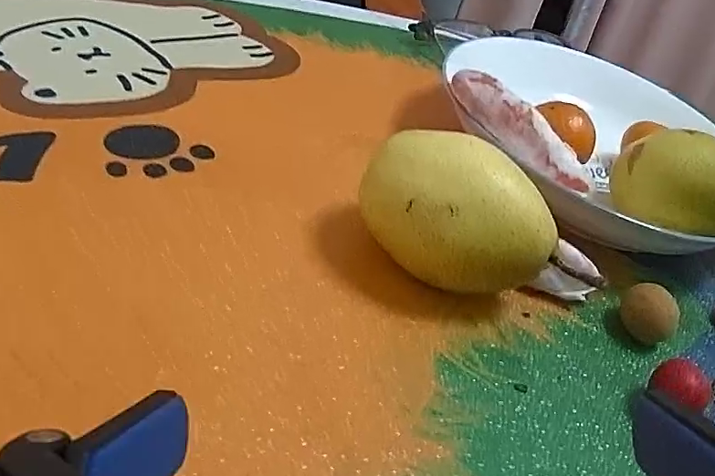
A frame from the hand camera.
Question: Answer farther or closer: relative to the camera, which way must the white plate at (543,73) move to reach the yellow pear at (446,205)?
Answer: Closer.

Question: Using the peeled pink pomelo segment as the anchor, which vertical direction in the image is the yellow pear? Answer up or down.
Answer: Down.

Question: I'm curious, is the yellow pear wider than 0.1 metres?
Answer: No.

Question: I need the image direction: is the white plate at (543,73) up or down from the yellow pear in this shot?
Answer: Up.

